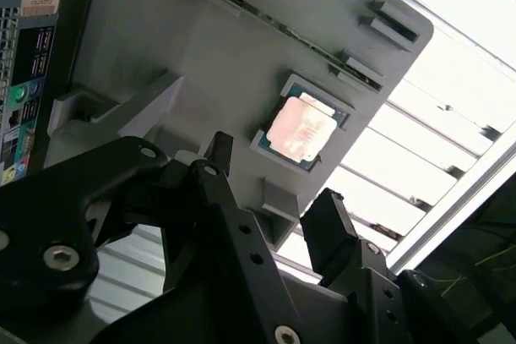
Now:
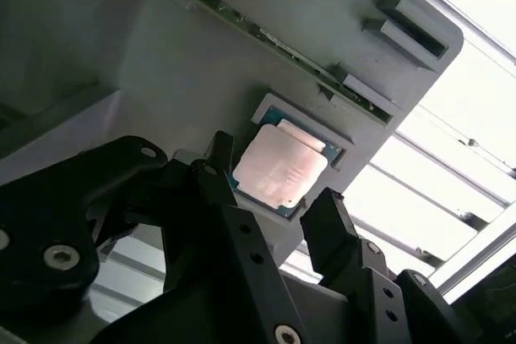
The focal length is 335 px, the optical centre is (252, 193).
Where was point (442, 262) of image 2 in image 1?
[431, 207]
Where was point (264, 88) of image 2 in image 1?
[289, 70]
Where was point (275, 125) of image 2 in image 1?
[298, 97]
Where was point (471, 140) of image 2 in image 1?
[447, 106]
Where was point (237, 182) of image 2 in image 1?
[270, 142]
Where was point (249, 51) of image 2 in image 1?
[277, 43]
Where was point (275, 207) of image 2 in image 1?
[298, 161]
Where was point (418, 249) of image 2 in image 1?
[412, 198]
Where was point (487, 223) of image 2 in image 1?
[464, 172]
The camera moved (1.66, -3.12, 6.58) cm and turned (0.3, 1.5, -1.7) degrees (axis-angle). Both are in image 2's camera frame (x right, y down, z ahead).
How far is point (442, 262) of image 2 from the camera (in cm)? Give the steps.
In image 1: (431, 207)
Lens distortion: small
With the camera's turn undone = (431, 207) rotated by (-0.3, -1.5, 1.7) degrees = (419, 214)
Disparity in y = 214 − 262 = -48 px
Pixels from centre = 214 − 193 = 21 px
Depth = (focal length × move down − pixels from centre × move ahead) ÷ disparity = (335 × (-3.12) − 21 × 6.58) ÷ (-48) = (-1045.2 − 138.18) ÷ (-48) = -1183.38 ÷ (-48) = 24.7 cm
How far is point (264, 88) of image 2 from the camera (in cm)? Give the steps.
In image 1: (289, 70)
Lens distortion: small
With the camera's turn undone = (289, 70) rotated by (-0.3, -1.5, 1.7) degrees = (284, 73)
Disparity in x = 284 − 264 = 20 px
Pixels from centre = 284 − 252 = 32 px
Depth = (focal length × move right − pixels from centre × move ahead) ÷ disparity = (335 × 1.66 − 32 × 6.58) ÷ 20 = (556.1 − 210.56) ÷ 20 = 345.54 ÷ 20 = 17.3 cm
